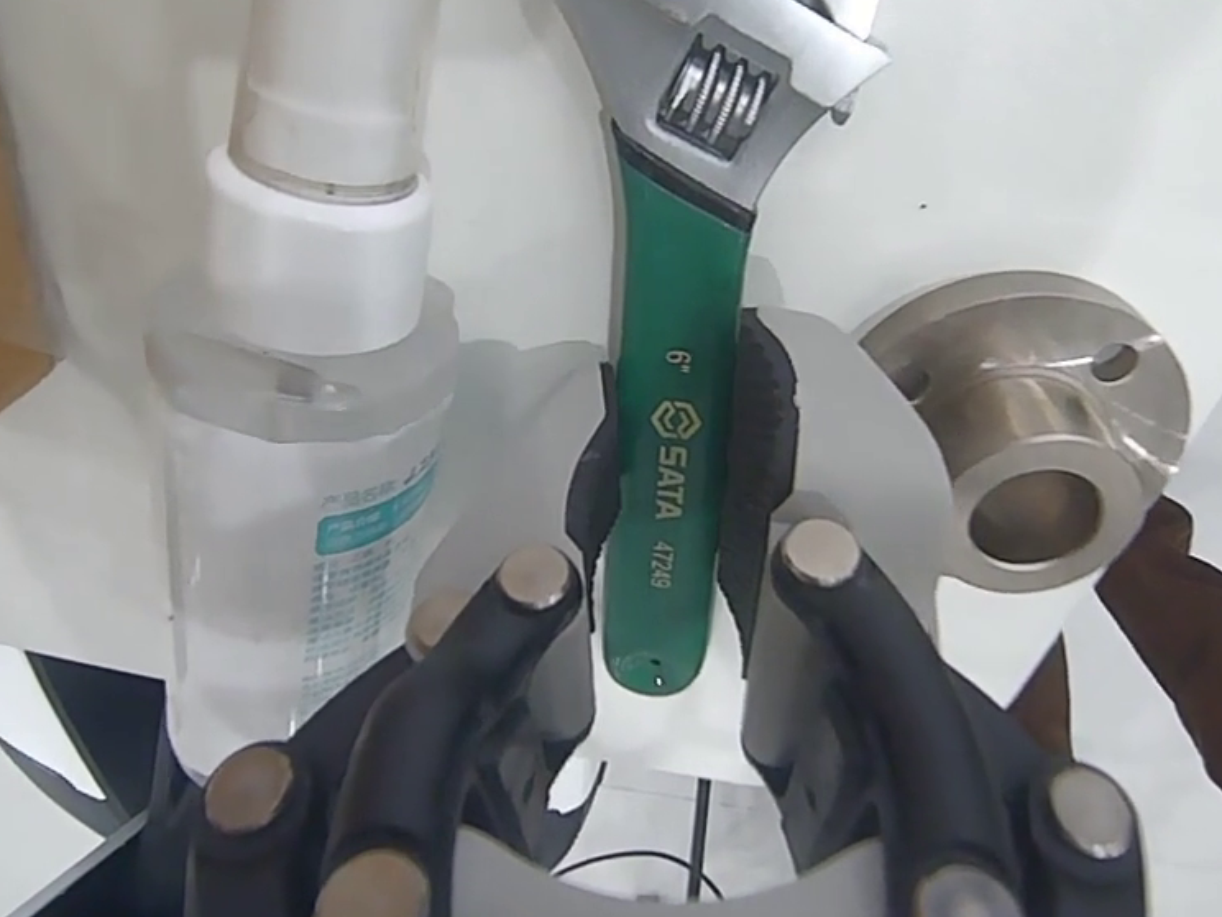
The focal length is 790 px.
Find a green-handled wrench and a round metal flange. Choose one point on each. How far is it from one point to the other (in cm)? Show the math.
Green-handled wrench: pixel (713, 63), depth ≈ 9.4 cm
Round metal flange: pixel (1056, 411), depth ≈ 10.7 cm
Offset in the image plane ≈ 6.4 cm
Depth offset = 10.7 - 9.4 = 1.3 cm
Distance = √(offset in the image plane² + depth offset²) = √(6.4² + 1.3²) = 6.5 cm
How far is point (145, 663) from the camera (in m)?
0.181
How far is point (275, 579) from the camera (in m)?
0.105
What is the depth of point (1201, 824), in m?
1.223
